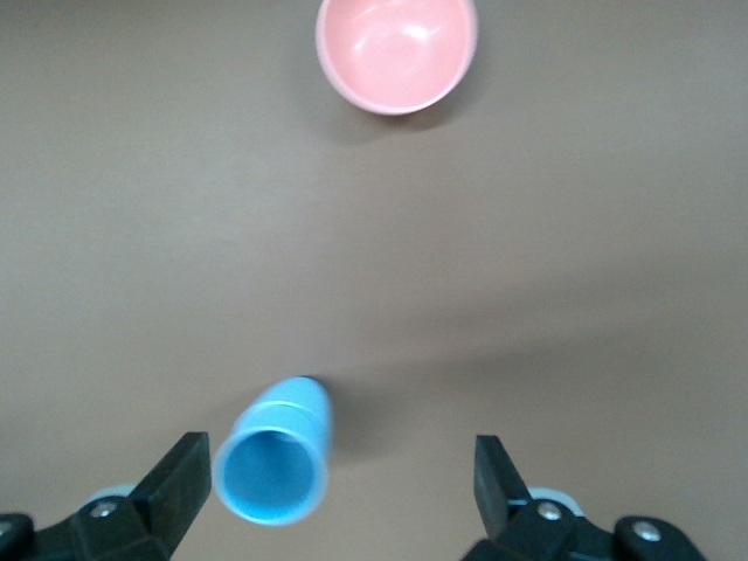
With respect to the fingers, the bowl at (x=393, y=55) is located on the right.
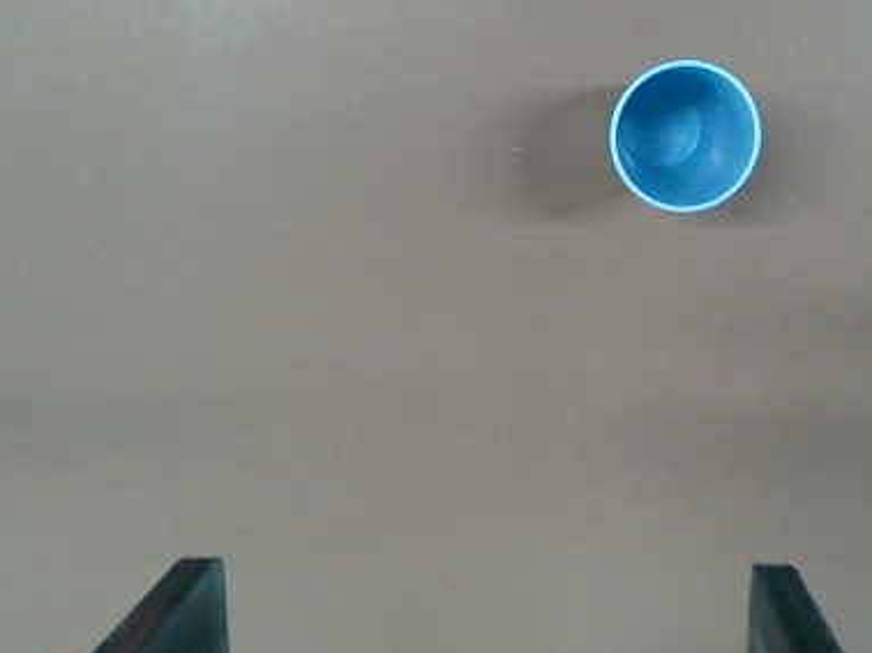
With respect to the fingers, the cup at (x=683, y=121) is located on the right.
